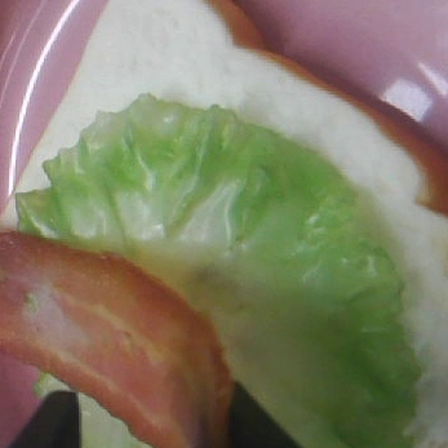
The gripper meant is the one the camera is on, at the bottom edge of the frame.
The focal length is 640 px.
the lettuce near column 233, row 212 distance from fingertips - 5.4 centimeters.
